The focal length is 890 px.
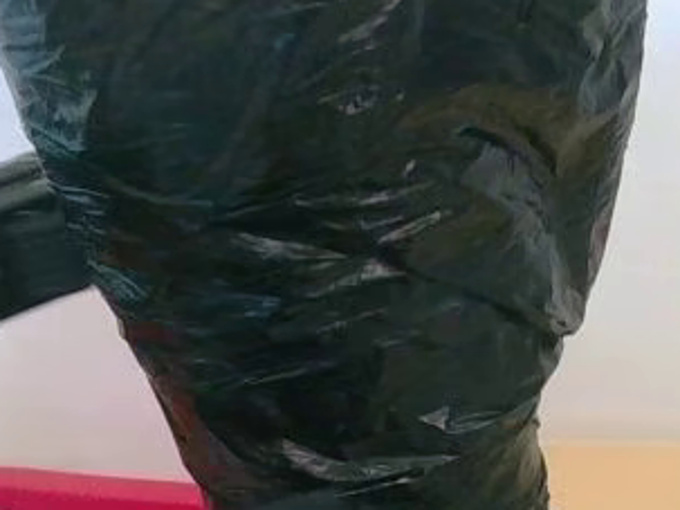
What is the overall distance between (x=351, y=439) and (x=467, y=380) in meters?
0.01

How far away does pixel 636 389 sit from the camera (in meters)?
0.40

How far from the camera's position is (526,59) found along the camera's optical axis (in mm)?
82

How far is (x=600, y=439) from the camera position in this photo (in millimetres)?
407

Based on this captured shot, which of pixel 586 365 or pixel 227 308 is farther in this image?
pixel 586 365

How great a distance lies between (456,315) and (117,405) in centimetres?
39.6

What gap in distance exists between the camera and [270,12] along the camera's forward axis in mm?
73

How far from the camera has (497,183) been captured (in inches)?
3.41

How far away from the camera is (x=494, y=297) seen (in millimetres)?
91

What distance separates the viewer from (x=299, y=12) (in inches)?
2.89

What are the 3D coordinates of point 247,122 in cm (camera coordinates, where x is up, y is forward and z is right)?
(1.1, 7.8, -0.8)

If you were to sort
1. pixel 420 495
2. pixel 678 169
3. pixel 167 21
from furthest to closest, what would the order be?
pixel 678 169 → pixel 420 495 → pixel 167 21

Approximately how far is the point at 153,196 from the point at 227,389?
22mm

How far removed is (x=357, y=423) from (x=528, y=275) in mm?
24

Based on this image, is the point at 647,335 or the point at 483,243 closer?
the point at 483,243

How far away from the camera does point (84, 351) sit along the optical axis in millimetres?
450

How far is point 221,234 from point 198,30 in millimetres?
19

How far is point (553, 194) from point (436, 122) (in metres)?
0.02

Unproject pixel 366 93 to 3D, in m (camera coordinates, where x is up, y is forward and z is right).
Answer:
(0.014, 0.078, 0.002)

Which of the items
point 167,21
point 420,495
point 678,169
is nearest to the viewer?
point 167,21

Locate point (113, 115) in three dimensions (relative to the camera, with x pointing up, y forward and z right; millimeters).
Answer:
(12, 79, -19)

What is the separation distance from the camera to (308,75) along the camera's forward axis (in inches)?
2.99

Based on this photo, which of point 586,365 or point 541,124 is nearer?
point 541,124
